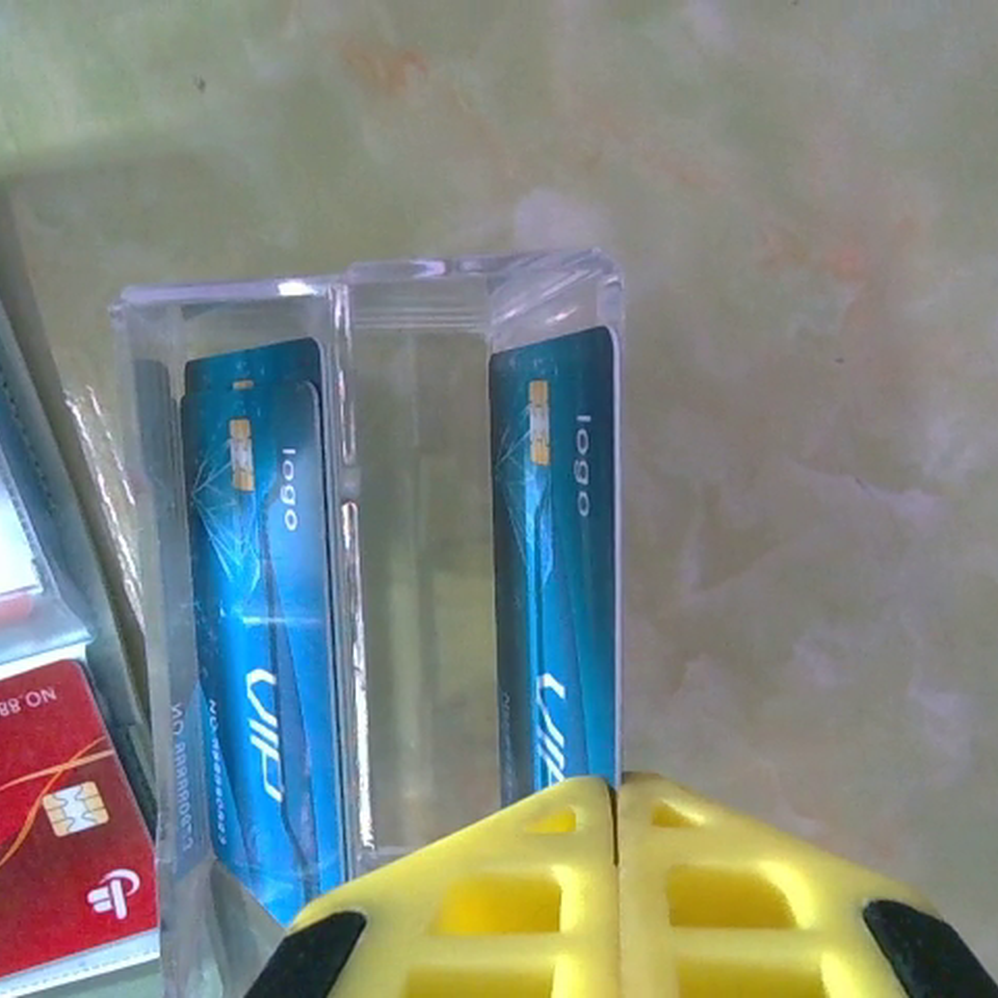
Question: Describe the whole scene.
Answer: A clear plastic holder with blue cards in it lies on a mottled greenish surface with pinkish and orange patches. At the left edge, a red card with a chip sits beside a grey item that is partly cut off. Yellow gripper fingers with black parts reach in from the bottom.

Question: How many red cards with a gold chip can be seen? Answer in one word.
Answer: One

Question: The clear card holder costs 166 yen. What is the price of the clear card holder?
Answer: The clear card holder costs 166 yen.

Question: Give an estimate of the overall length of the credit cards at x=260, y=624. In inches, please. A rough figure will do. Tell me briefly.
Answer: I'd put the credit cards at x=260, y=624 at 4 inches.

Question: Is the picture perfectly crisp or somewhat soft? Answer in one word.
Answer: Soft

